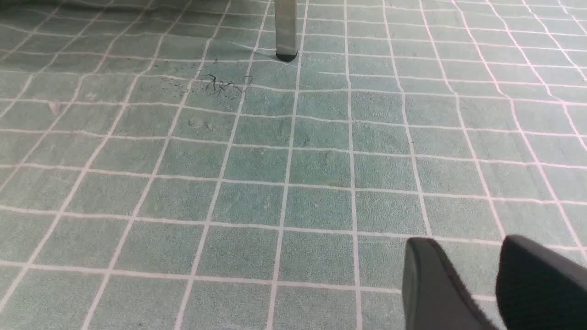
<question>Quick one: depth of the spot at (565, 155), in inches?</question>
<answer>13.0 in</answer>
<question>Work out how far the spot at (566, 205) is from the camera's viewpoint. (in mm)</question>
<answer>292 mm</answer>
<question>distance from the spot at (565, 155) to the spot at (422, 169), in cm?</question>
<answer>12.1 cm</answer>
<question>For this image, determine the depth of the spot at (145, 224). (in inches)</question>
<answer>10.4 in</answer>
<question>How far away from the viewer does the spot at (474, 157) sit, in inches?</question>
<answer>12.7 in</answer>
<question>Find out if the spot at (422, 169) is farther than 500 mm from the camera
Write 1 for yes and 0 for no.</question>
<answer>0</answer>
